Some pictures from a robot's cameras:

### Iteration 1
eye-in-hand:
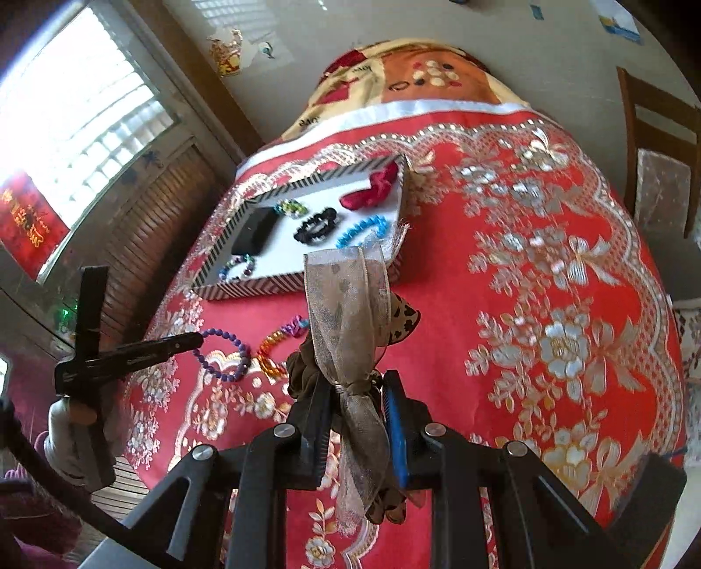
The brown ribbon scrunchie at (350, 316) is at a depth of 4.2 inches.
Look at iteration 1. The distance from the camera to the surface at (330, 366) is 4.1 inches.

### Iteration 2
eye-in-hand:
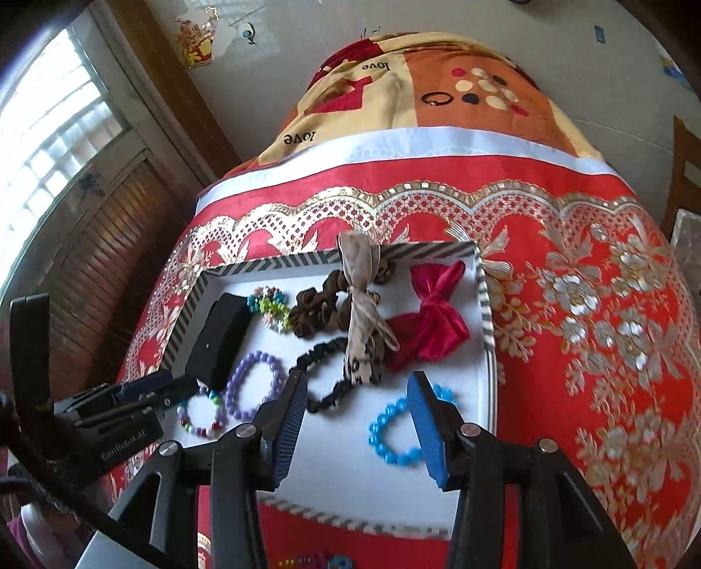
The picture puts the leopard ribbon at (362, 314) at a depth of 8.0 inches.
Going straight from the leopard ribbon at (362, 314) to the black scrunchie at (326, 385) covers 2.8 inches.
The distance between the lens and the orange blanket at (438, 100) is 11.8 inches.

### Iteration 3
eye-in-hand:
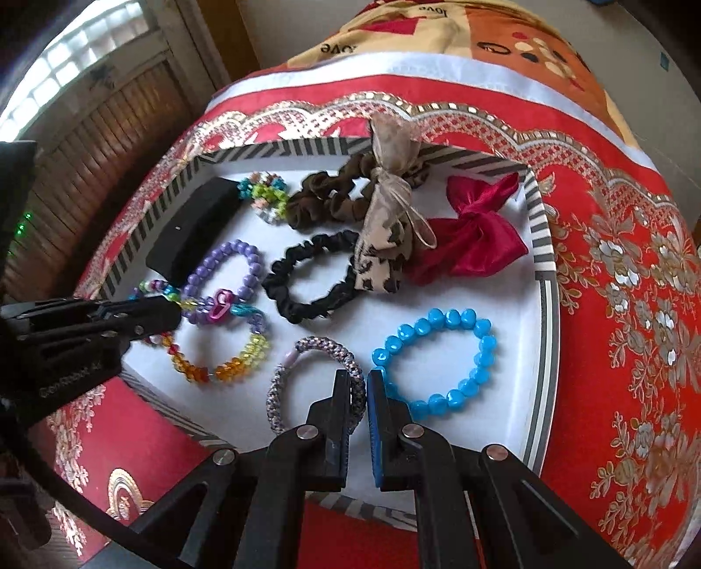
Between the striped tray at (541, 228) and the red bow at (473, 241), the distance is 1.8 inches.
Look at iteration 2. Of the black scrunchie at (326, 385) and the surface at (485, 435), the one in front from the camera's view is the surface at (485, 435).
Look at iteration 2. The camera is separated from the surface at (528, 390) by 6.8 inches.
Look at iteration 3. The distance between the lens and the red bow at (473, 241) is 5.6 inches.
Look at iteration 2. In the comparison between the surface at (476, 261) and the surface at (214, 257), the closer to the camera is the surface at (476, 261).
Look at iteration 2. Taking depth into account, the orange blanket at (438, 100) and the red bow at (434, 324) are 13.7 inches apart.
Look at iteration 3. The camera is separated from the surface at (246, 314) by 6.1 inches.
